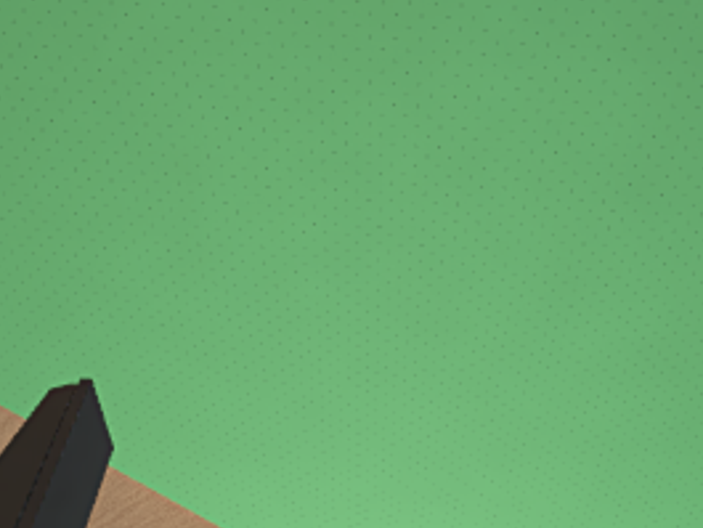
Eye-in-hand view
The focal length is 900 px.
[request] Please report the distance between the lens and point (287, 30). In m, please. Just the number.
[reply] 0.438
[request] How much is the distance from point (287, 30) to point (343, 433)? In m, please. Just the number.
[reply] 0.306
[request] Please determine how far apart point (375, 147) and point (667, 271) are. In m, please. Just the number.
[reply] 0.189
